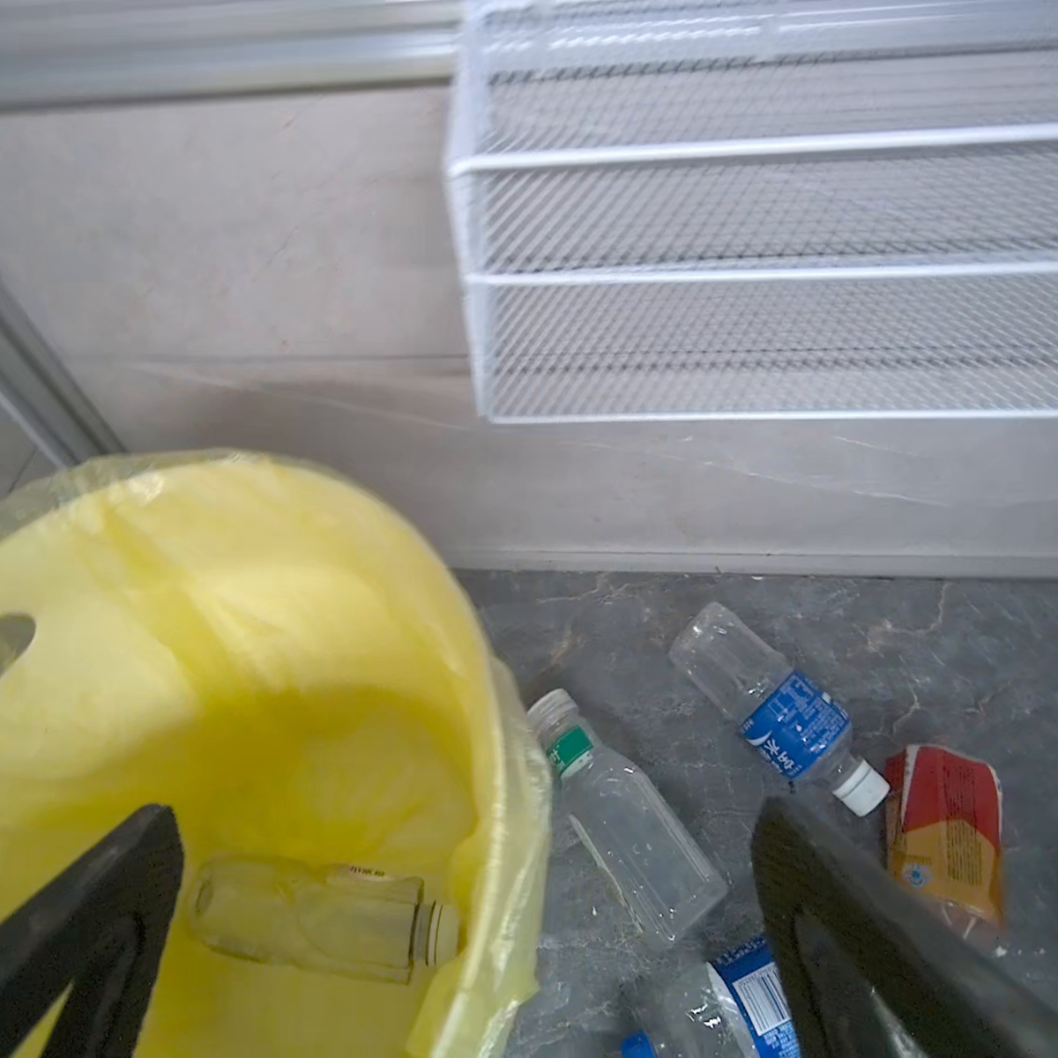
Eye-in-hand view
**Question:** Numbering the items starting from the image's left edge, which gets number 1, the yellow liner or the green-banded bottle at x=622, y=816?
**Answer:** the yellow liner

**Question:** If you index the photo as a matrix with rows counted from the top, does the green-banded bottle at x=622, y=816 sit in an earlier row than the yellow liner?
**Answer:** no

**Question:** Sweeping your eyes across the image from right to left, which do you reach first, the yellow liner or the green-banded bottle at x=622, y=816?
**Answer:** the green-banded bottle

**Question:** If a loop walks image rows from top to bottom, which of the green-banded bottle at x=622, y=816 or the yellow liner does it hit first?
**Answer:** the yellow liner

